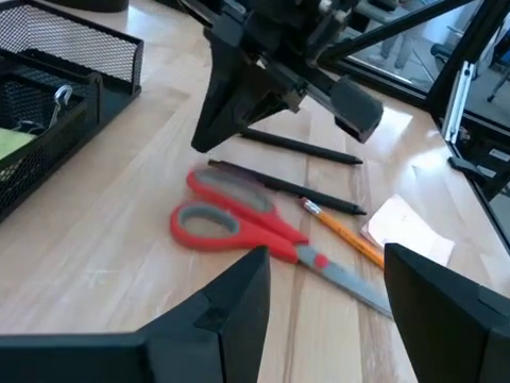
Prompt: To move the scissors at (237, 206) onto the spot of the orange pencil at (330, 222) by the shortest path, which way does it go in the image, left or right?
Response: Right

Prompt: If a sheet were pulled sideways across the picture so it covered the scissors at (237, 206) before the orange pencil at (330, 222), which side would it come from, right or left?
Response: Left

